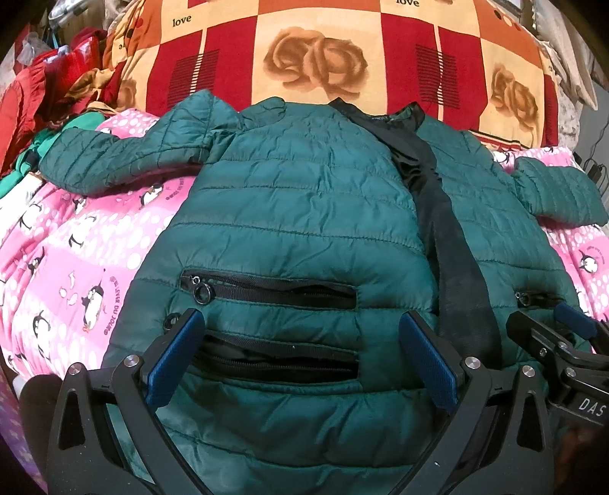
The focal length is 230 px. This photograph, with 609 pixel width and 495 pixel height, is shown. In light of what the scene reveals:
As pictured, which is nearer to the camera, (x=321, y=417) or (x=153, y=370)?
(x=153, y=370)

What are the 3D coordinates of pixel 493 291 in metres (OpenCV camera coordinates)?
(0.148, 0.032, 0.135)

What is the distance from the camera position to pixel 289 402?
9.6 cm

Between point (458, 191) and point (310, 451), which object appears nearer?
point (310, 451)

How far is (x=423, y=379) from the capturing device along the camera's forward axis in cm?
7.9

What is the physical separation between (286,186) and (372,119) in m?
0.239

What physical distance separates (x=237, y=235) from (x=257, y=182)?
0.060 metres

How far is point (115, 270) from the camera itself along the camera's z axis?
0.162m

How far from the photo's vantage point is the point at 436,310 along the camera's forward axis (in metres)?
0.124

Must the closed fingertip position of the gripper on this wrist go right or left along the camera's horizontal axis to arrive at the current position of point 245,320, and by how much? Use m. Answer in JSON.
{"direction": "left", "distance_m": 0.032}

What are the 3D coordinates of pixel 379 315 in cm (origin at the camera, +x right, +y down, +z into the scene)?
(4.4, 3.7, 12.6)

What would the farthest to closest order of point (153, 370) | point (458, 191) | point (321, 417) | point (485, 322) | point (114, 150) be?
point (114, 150) > point (458, 191) > point (485, 322) > point (321, 417) > point (153, 370)

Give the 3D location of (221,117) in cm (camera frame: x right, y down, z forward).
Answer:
(-9.8, -16.1, 24.3)

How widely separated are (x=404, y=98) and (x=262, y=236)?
41.4 centimetres

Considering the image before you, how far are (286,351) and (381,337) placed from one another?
5.2 centimetres

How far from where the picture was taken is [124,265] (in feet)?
0.534

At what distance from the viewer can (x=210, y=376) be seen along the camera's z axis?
0.104 metres

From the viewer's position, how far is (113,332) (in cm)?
11.3

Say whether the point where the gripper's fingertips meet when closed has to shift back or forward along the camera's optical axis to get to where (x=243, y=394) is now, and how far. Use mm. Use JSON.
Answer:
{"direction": "back", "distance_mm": 33}

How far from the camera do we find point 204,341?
11.5 centimetres

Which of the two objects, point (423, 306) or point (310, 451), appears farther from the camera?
point (423, 306)

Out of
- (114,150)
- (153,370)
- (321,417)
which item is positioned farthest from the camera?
(114,150)

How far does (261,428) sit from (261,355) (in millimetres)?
40

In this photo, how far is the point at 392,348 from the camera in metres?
0.113

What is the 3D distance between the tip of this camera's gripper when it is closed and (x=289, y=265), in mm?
31

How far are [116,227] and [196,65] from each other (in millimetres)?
416

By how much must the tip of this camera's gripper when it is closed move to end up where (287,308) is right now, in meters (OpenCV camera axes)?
(-0.008, -0.002, 0.001)
